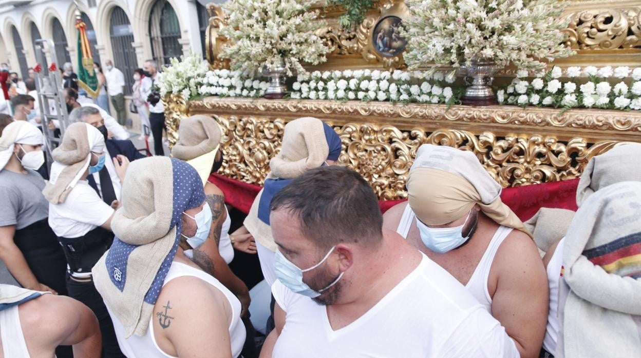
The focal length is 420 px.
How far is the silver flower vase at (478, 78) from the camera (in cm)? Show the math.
Opposite edges: (480, 58), (480, 105)
Physical size ≈ 29.7 cm
Apparent size = 105 - 58 = 47 px
Depth = focal length * physical size / apparent size = 420 * 29.7 / 47 = 265.4 cm
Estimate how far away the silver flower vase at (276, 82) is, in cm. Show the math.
Opposite edges: (281, 60), (281, 98)
Physical size ≈ 33.3 cm
Apparent size = 98 - 60 = 38 px
Depth = focal length * physical size / apparent size = 420 * 33.3 / 38 = 368.1 cm
